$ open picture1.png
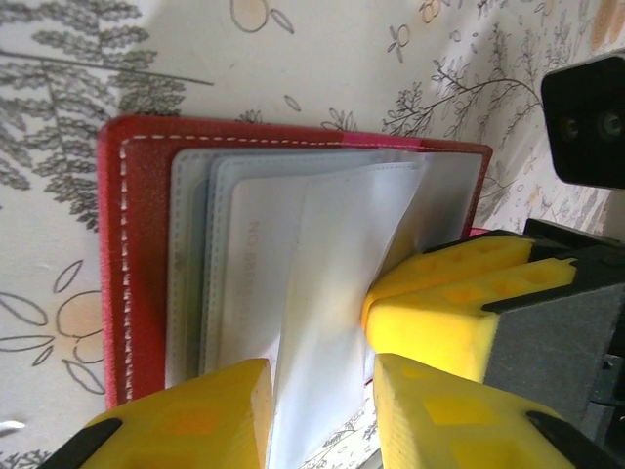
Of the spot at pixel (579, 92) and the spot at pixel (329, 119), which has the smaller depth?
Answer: the spot at pixel (329, 119)
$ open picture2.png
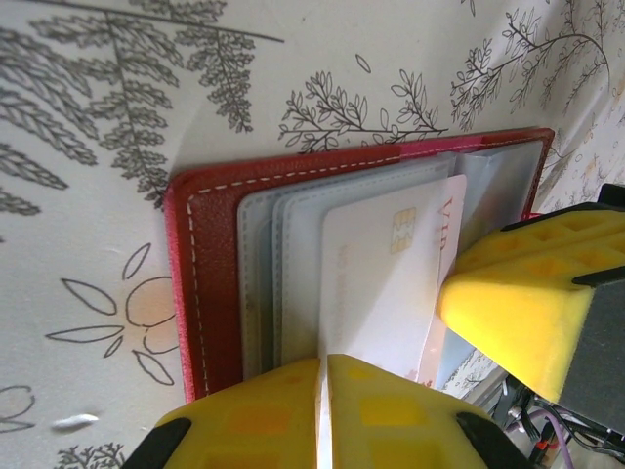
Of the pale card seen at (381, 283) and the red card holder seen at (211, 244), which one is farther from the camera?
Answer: the pale card
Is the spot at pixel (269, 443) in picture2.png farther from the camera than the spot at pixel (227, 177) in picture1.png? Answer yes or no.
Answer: no
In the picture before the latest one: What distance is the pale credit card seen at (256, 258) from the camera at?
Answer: around 91 mm
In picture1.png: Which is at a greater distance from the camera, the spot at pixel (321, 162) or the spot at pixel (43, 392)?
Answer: the spot at pixel (321, 162)
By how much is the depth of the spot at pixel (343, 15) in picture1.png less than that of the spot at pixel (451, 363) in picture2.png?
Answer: 82 mm
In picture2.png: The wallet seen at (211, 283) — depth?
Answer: around 70 mm
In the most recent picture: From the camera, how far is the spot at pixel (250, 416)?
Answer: around 65 mm
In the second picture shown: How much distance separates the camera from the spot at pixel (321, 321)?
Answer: around 89 mm
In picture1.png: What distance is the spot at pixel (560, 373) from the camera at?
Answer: around 103 mm
